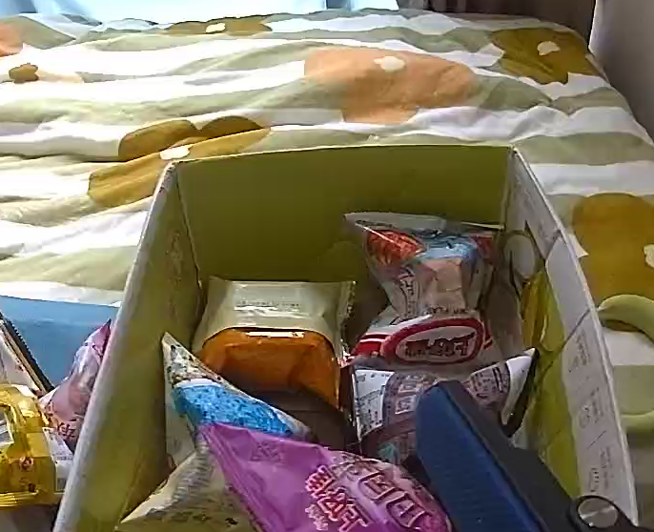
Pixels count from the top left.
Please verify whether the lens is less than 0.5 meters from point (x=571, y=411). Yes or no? yes
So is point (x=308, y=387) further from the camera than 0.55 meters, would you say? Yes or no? no
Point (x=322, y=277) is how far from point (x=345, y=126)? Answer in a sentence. Point (x=345, y=126) and point (x=322, y=277) sit about 0.501 meters from each other.
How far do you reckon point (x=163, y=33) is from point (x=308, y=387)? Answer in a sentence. The distance separating point (x=163, y=33) and point (x=308, y=387) is roughly 1.007 meters.
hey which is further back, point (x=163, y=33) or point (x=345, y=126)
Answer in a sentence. Out of point (x=163, y=33) and point (x=345, y=126), the one further from the camera is point (x=163, y=33).
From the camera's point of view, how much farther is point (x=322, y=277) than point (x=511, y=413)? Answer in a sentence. The front-to-back separation from point (x=511, y=413) back to point (x=322, y=277) is 0.110 meters.
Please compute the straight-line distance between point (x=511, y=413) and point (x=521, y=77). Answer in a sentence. Point (x=511, y=413) and point (x=521, y=77) sit about 0.805 meters from each other.
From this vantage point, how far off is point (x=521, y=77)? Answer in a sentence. Along the camera's viewing axis, point (x=521, y=77) is 0.961 meters out.
